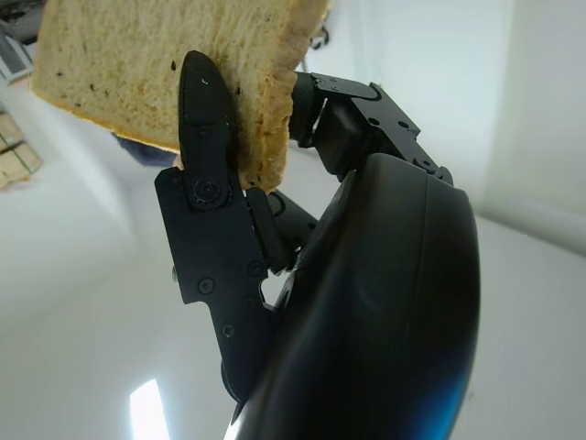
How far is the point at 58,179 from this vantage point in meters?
2.511

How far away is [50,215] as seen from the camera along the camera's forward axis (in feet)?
8.439
